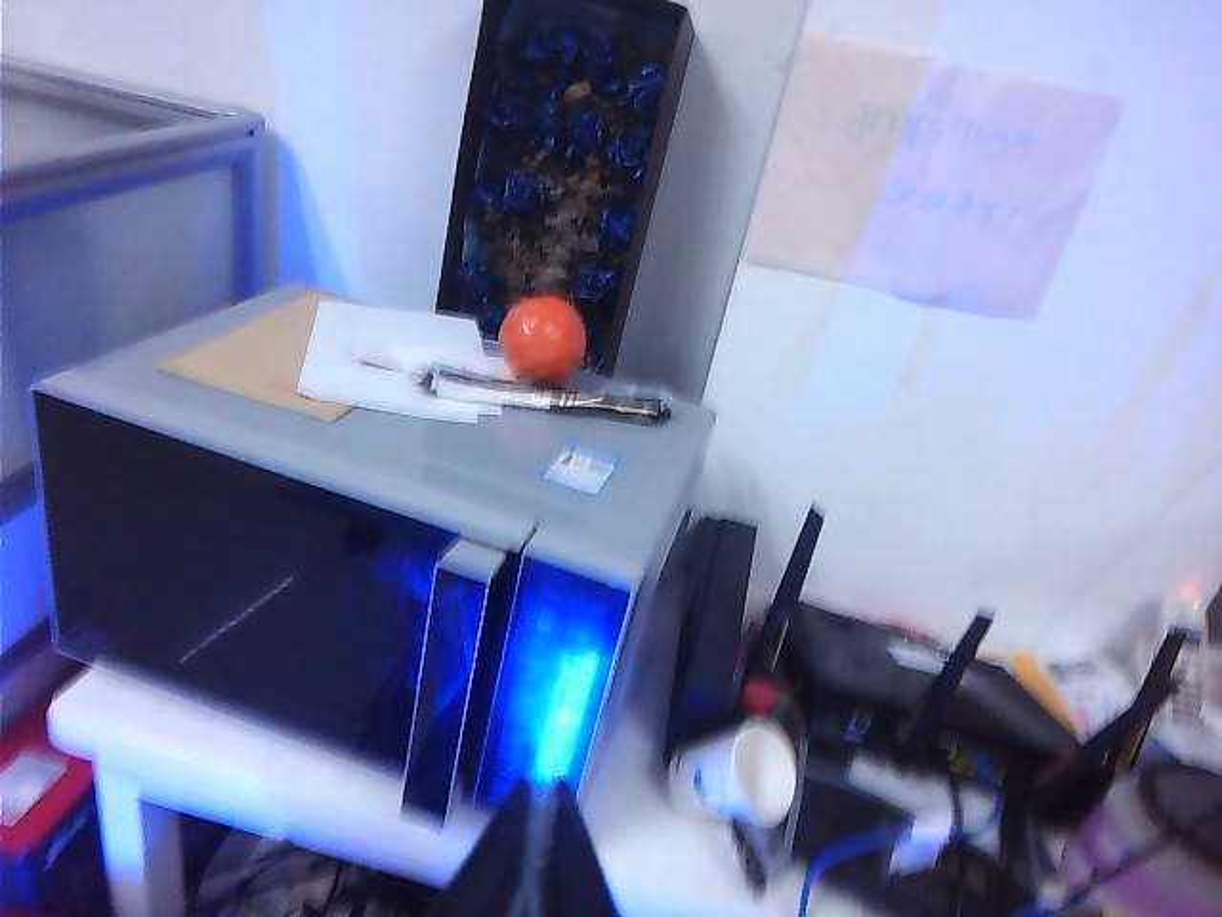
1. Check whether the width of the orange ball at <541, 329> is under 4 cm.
Nope
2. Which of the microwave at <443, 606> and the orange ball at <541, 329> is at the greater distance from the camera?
orange ball
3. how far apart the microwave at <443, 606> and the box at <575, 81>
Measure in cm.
65
